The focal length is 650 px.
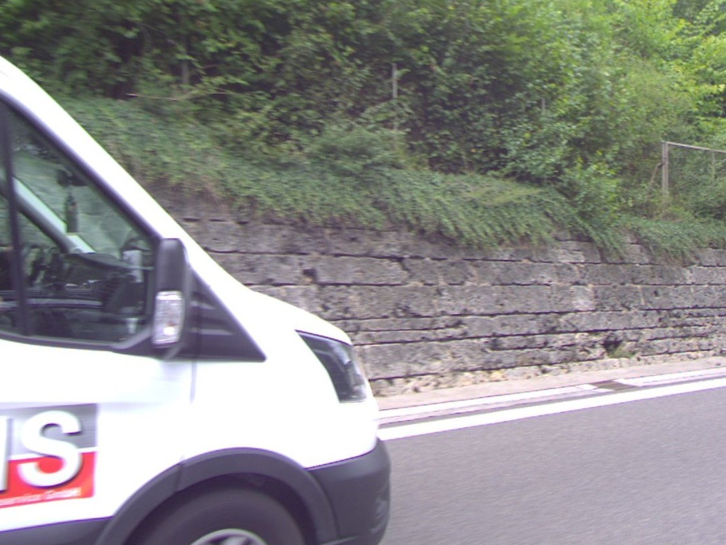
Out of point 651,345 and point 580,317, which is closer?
point 580,317

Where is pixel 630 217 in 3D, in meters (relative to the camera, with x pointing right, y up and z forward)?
(4.16, 0.84, 10.53)

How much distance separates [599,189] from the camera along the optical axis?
10058 millimetres

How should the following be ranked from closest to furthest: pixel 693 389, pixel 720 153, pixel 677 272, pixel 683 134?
1. pixel 693 389
2. pixel 677 272
3. pixel 720 153
4. pixel 683 134

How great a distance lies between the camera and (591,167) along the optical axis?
1037cm

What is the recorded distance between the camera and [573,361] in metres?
8.99

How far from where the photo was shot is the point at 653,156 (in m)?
11.7

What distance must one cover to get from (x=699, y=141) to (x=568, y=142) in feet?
12.8

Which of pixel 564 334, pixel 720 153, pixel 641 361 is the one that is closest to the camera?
pixel 564 334

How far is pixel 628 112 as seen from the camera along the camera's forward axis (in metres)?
10.7

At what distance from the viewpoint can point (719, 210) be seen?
40.7 ft

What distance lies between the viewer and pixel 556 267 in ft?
30.5

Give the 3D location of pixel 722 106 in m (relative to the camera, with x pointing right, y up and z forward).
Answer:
(8.15, 3.64, 15.45)

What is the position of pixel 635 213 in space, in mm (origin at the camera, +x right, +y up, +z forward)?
(4512, 950, 11196)

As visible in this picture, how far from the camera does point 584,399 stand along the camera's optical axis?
719 cm

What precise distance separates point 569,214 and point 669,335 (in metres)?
2.63

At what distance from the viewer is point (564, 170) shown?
971 cm

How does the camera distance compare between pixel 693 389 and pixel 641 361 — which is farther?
pixel 641 361

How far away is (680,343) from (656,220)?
1.93 meters

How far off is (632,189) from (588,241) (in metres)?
1.85

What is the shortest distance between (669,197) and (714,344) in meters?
2.53

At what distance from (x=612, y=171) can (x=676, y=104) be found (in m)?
1.59

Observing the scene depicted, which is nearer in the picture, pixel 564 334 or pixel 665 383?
pixel 665 383
